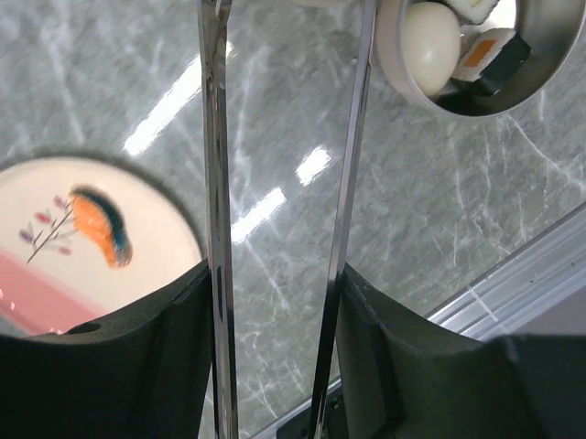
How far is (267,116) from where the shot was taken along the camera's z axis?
0.29 metres

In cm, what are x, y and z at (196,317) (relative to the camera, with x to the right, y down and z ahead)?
(-2.9, 2.9, 10.7)

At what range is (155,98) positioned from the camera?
28.1cm

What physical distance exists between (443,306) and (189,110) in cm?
32.6

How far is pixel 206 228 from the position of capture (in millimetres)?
332

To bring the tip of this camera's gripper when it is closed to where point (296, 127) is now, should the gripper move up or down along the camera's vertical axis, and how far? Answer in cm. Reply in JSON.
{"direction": "up", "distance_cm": 9.6}

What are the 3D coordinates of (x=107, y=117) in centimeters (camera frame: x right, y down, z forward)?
(-14.8, -8.4, 28.5)

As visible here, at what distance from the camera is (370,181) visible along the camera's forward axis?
12.72 inches

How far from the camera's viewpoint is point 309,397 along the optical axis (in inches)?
17.40

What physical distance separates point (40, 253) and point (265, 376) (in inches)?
10.63

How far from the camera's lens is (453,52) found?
0.783 feet

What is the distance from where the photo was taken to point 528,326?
411 mm

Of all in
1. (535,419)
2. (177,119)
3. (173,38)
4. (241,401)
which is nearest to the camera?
(535,419)

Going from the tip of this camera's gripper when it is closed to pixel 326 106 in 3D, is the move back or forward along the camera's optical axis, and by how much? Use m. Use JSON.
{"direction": "forward", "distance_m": 0.143}

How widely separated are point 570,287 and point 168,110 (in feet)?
1.47

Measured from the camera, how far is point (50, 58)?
264mm

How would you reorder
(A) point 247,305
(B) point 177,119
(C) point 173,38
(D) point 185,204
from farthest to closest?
(A) point 247,305 > (D) point 185,204 > (B) point 177,119 > (C) point 173,38

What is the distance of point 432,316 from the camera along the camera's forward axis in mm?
397

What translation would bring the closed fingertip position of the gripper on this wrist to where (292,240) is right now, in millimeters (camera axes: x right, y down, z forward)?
(7, 1, 195)

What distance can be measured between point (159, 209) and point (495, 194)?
309 mm

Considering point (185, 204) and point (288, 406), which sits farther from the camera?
point (288, 406)

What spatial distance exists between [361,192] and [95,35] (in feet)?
0.80

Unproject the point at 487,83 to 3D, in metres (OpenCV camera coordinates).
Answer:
(0.137, -0.096, 0.247)

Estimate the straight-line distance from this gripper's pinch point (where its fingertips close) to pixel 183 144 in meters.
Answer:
0.19

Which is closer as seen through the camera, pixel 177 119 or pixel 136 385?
pixel 136 385

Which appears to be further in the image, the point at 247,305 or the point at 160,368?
the point at 247,305

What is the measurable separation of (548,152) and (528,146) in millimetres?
20
